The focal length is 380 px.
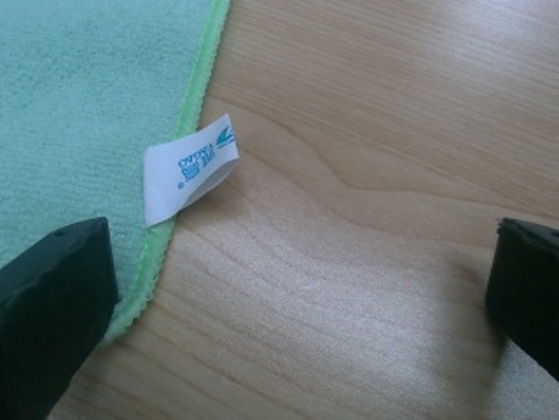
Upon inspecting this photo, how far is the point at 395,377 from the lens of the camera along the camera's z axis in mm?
89

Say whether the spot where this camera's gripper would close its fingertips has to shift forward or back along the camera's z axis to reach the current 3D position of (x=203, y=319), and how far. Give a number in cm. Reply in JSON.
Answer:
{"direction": "back", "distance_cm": 1.9}

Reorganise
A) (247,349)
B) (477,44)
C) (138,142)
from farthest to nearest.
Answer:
(477,44)
(138,142)
(247,349)

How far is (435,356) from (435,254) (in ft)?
0.09

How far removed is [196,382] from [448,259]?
7.1cm

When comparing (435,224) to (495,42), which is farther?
(495,42)

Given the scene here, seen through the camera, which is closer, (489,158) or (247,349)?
(247,349)

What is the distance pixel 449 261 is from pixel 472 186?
26mm

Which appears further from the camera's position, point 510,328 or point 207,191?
point 207,191

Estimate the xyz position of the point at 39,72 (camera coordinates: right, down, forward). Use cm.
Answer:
(-8.4, -4.8, 12.8)

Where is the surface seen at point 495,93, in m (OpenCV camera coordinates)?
(0.072, -0.039, 0.128)

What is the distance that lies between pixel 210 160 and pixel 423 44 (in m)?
0.09

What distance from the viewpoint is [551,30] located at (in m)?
0.14

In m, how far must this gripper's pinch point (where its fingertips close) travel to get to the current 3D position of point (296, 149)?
0.03

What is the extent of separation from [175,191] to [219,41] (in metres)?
0.07

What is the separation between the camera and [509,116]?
0.12 metres

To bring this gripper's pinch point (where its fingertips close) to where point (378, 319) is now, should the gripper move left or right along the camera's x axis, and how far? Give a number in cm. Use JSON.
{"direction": "right", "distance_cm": 2.0}

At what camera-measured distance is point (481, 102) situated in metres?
0.13

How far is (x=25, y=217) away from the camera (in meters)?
0.10

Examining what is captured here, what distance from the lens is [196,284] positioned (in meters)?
0.10

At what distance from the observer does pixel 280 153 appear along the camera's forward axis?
11.6cm

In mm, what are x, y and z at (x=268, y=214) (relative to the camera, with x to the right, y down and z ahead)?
(-3, 1, 107)

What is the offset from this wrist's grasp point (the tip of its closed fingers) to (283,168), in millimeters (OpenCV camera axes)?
(-4, -21, 1)

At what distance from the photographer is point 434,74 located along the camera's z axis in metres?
0.13

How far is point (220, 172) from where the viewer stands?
3.98 inches

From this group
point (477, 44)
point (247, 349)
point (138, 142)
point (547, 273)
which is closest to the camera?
point (547, 273)

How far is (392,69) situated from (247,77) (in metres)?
0.05
